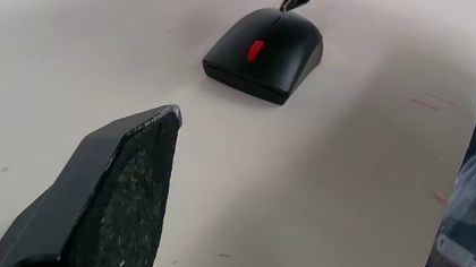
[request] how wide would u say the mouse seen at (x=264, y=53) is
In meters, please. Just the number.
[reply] 0.058
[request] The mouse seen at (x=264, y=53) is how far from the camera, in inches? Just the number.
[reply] 10.7
